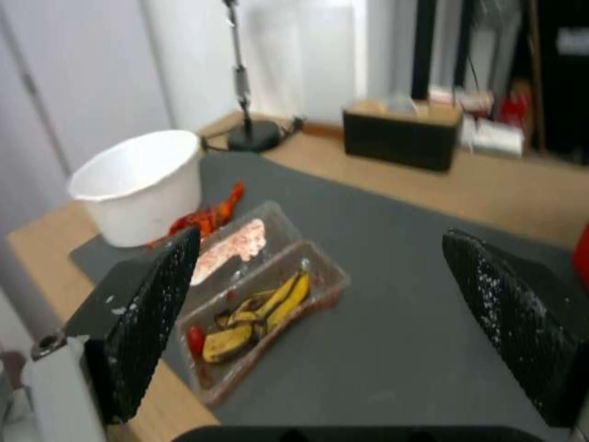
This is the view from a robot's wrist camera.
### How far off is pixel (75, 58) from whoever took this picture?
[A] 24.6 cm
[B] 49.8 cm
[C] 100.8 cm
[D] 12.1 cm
[C]

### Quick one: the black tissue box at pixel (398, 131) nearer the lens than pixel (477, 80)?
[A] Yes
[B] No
[A]

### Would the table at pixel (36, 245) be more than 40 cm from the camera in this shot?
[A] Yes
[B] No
[A]

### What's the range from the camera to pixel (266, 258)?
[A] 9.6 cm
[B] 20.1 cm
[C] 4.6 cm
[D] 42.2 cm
[D]

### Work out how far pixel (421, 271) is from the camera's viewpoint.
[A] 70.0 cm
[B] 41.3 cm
[B]

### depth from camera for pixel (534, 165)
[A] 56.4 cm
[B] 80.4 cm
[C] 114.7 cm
[A]

